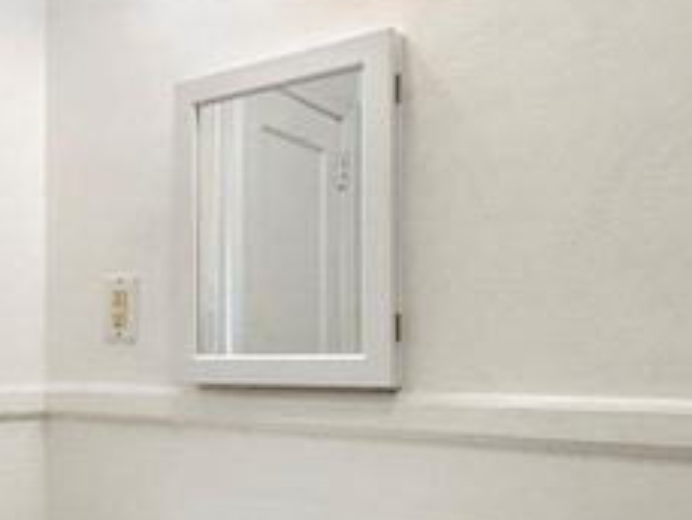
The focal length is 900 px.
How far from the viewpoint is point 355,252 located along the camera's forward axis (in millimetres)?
1372

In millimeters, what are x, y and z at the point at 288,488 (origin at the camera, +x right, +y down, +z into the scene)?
(-93, 361, 1422)

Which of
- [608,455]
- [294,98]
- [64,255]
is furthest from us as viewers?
[64,255]

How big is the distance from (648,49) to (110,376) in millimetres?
1004

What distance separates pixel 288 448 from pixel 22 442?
23.7 inches

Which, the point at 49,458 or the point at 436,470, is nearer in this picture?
the point at 436,470

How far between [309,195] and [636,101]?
1.50ft

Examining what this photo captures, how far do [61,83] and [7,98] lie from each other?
115 mm

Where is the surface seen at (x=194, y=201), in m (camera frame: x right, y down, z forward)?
(-0.26, -0.10, 1.55)

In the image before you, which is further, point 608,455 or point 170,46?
point 170,46

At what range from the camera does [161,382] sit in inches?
62.3

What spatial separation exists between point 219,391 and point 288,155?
1.32ft

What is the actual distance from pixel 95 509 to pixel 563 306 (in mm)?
935

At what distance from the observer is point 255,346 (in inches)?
57.3

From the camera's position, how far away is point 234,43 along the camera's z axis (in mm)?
1554

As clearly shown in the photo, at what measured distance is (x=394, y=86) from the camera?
4.49 feet

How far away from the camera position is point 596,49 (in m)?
1.27

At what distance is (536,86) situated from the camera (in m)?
1.30

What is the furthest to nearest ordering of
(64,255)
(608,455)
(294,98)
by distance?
(64,255) → (294,98) → (608,455)

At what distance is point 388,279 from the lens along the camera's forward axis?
1.33 meters

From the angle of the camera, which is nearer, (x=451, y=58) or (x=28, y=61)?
(x=451, y=58)

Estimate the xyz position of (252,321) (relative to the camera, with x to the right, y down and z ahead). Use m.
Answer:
(-0.16, 0.10, 1.47)

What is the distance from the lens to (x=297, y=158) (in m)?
1.46
